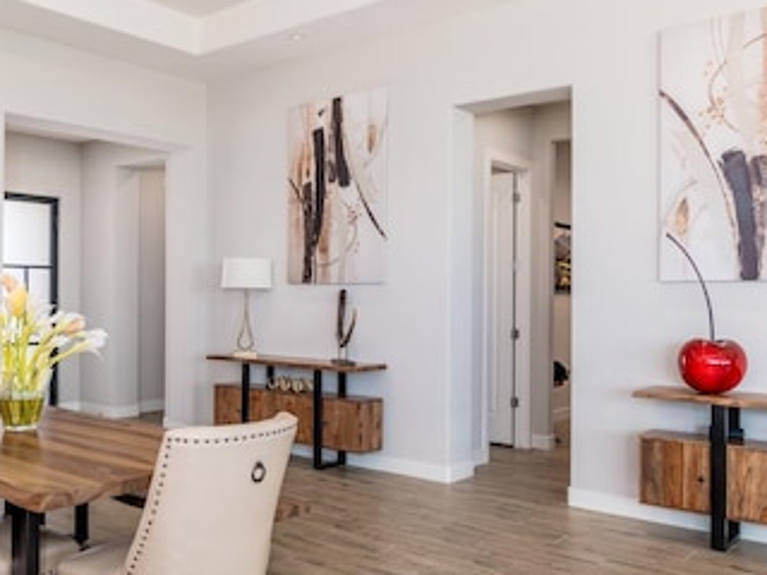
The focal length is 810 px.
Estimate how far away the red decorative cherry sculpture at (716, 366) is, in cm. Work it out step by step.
Endpoints: (677, 366), (748, 366)
True size ≈ 35.1 cm
Apparent size = 748 - 677 = 71 px
Depth = focal length · true size / apparent size = 810 · 35.1 / 71 = 400.4 cm
